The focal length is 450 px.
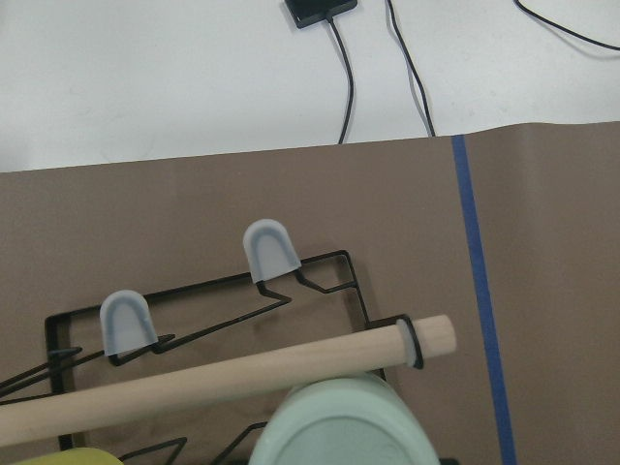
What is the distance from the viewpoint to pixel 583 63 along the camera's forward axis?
0.489 metres

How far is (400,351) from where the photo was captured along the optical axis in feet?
0.511

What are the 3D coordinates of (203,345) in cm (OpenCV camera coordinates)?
(-7.8, 8.2, 33.1)

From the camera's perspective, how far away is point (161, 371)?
328 mm

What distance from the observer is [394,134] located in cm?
47.4

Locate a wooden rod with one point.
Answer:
[222,378]

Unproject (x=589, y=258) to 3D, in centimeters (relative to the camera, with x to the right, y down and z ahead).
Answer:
(21.2, 1.8, 34.0)

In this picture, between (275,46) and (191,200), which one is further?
(275,46)

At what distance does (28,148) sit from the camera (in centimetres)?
47.6

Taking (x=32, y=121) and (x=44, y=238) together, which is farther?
(x=32, y=121)

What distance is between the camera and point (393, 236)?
1.137 feet

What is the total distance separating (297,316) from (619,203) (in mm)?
264

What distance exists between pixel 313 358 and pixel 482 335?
0.217 metres

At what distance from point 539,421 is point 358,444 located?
228mm

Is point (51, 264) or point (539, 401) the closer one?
point (539, 401)

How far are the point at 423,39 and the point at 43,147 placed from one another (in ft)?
1.405

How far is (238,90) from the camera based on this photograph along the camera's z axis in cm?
48.7

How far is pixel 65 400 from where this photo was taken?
0.158 meters
